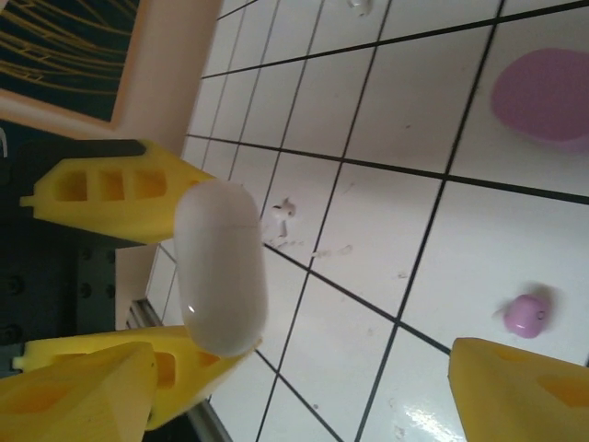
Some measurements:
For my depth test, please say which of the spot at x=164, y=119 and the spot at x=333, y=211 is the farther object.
spot at x=164, y=119
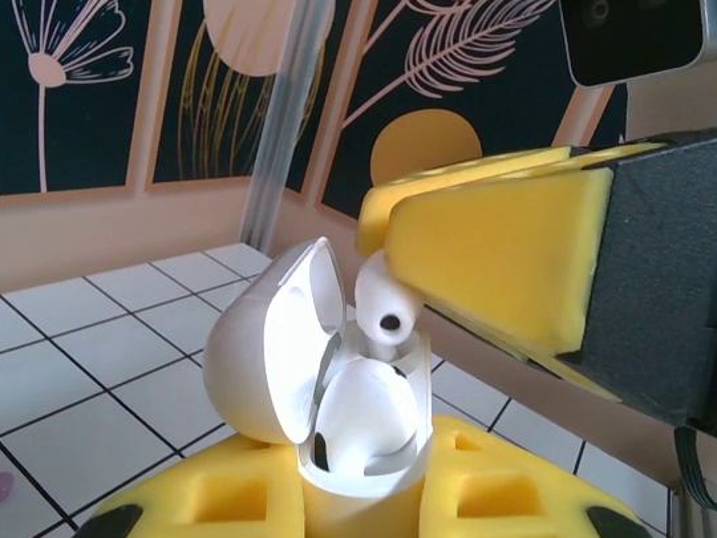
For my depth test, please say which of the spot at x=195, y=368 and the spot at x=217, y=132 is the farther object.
spot at x=217, y=132
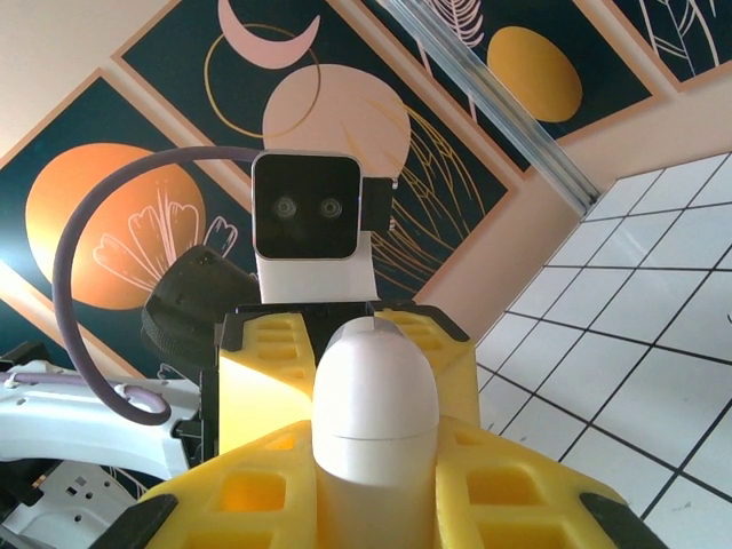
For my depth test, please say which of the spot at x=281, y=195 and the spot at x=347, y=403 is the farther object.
spot at x=281, y=195
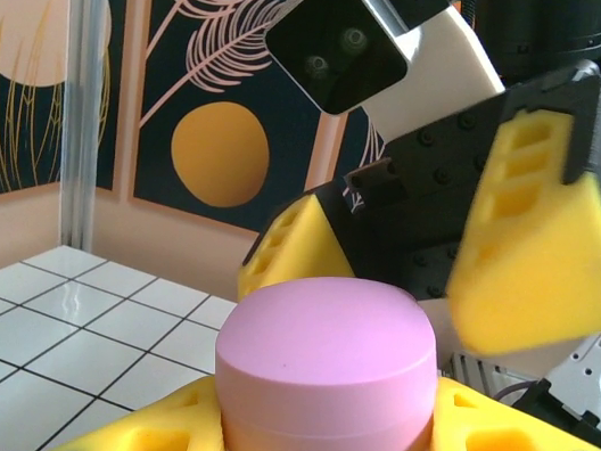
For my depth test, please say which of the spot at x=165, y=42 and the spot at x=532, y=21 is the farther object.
spot at x=165, y=42
